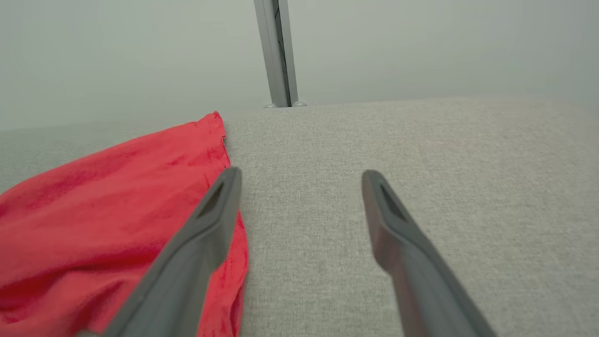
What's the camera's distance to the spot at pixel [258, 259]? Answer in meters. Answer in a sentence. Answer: Relative to the camera, the spot at pixel [258, 259] sits at a depth of 0.21 meters.
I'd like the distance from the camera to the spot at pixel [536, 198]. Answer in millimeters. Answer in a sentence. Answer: The depth of the spot at pixel [536, 198] is 224 millimeters.
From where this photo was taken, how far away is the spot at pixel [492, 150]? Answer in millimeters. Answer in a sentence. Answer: The spot at pixel [492, 150] appears at a camera distance of 277 millimeters.
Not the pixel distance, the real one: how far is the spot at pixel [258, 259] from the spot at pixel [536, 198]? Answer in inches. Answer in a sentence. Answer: A straight line from the spot at pixel [258, 259] to the spot at pixel [536, 198] would be 8 inches long.
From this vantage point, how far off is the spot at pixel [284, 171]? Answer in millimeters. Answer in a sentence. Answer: Looking through the camera, the spot at pixel [284, 171] is about 278 millimeters away.
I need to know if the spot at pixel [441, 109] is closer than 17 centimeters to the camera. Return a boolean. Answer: false
